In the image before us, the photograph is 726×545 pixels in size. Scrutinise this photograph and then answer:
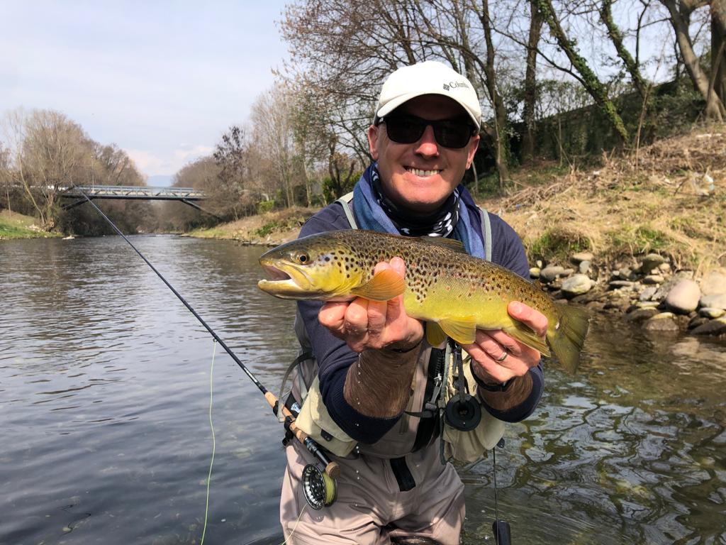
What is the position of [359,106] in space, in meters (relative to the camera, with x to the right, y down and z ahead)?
(-0.15, -8.01, 26.88)

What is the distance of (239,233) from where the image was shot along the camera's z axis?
5181 cm

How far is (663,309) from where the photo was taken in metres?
10.1

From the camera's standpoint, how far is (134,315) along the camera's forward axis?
12.5 metres

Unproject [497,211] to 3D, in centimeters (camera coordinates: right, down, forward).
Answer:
(425, -194, 1758)

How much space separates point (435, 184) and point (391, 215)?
27 centimetres

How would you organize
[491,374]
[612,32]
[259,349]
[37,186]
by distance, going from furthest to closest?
[37,186], [612,32], [259,349], [491,374]

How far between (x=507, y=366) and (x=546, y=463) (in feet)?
11.4

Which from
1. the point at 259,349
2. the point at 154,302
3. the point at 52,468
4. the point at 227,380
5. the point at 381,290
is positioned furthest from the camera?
the point at 154,302

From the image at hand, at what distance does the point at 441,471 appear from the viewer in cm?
288

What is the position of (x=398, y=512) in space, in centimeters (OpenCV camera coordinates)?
(17, 114, 264)

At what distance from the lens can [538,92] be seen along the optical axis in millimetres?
25453

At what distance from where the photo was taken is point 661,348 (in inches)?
334

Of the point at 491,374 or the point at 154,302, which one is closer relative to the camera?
the point at 491,374

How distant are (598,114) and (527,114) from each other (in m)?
3.71

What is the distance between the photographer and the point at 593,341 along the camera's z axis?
30.0ft

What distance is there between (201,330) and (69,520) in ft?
22.6

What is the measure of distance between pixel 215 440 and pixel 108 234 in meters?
74.1

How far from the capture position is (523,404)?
8.05 feet

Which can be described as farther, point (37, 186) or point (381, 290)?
point (37, 186)

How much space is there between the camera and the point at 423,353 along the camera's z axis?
257 centimetres

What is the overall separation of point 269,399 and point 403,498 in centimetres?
161

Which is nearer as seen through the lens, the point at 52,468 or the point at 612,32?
the point at 52,468
